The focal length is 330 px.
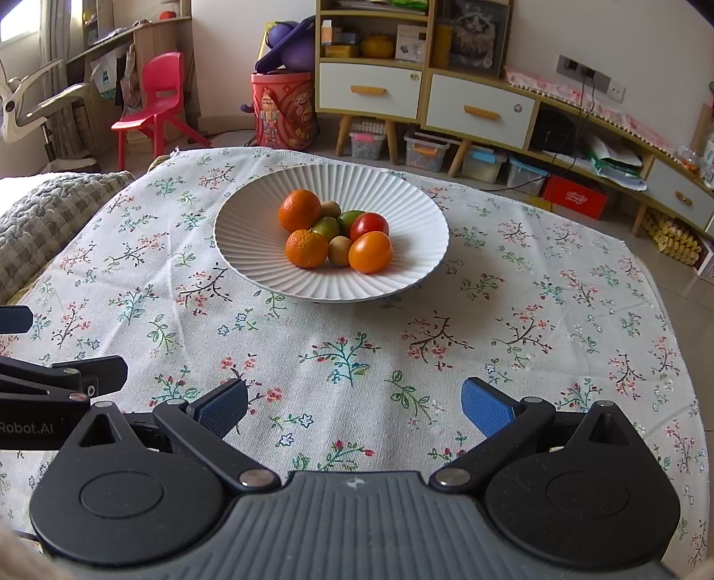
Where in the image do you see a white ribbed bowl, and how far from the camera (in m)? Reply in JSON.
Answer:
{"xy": [251, 227], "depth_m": 0.292}

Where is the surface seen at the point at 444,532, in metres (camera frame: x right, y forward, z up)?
(0.014, 0.042, -0.036)

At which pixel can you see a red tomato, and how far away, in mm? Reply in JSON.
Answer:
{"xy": [368, 225], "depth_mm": 276}

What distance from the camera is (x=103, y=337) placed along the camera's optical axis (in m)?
0.226

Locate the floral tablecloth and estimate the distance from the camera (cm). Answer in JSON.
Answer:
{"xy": [535, 333], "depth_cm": 25.9}

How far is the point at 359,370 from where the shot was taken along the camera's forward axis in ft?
0.735

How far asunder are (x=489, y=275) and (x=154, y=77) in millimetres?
1578

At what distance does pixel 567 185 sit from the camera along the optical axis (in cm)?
102.3

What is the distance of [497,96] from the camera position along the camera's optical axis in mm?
858

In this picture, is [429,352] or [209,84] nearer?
[429,352]

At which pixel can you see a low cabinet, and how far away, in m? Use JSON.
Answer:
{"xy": [447, 98], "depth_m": 0.917}

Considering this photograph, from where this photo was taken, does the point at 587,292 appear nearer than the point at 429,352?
No

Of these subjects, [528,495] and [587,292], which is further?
[587,292]

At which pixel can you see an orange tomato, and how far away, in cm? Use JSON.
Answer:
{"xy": [370, 251], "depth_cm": 25.3}

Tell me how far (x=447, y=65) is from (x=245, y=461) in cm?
133.3

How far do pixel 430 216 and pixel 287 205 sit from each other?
13.3 centimetres

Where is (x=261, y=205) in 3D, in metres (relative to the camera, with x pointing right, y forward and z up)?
(-0.093, 0.313, 0.097)

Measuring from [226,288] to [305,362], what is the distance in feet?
0.335

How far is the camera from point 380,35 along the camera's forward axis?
0.927 meters

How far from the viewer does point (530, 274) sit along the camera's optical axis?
0.315 meters

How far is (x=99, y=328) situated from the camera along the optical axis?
0.231m

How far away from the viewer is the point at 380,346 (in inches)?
9.43
